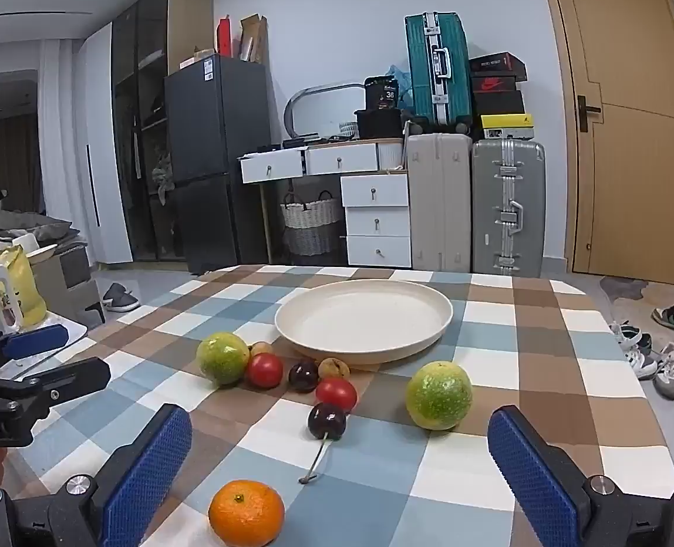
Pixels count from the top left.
The stemmed cherry at (326, 421) lies at a distance from the spot at pixel (136, 453) of about 17.7 centimeters.
The cream plate at (364, 317) lies at a distance from the orange at (245, 513) of about 30.1 centimeters.
The spot at pixel (624, 247) lies at a distance from the spot at pixel (370, 317) of about 209.1 centimeters.
The spot at pixel (118, 142) lies at a distance from the spot at pixel (116, 384) of about 298.3 centimeters.
The spot at pixel (578, 54) lies at a distance from the spot at pixel (587, 208) of about 93.4 centimeters.
In this image, the depth of the spot at pixel (578, 54) is roughly 143.4 centimeters.
The camera sees the stemmed cherry at (326, 421) at a depth of 23.3 centimeters.
